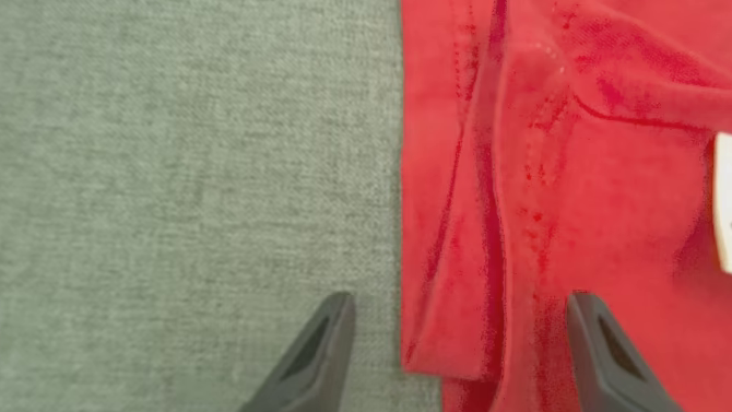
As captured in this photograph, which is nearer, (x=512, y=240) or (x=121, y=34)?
(x=512, y=240)

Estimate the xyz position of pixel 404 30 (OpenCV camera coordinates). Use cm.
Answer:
(0.9, -4.1, 12.7)

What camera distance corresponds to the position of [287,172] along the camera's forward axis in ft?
0.360

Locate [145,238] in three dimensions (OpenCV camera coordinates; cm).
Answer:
(-4.0, 0.6, 10.3)

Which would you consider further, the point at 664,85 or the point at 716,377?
the point at 664,85

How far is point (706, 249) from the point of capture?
0.103 m

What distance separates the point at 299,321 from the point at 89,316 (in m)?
0.035

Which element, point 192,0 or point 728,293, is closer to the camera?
point 728,293

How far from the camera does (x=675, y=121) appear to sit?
11.2cm

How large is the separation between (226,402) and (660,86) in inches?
4.39

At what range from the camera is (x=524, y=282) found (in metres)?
0.099

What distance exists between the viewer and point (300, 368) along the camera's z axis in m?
0.085

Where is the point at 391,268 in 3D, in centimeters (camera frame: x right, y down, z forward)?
(0.5, 1.2, 10.3)

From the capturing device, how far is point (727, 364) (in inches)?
3.75

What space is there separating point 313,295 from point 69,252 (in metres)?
0.043

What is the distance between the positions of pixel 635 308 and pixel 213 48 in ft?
0.339

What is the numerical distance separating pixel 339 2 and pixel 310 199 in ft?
0.169

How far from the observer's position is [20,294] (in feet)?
0.322

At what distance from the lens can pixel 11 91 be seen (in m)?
0.115

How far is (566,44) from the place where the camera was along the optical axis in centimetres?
12.3

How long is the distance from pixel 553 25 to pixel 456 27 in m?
0.023
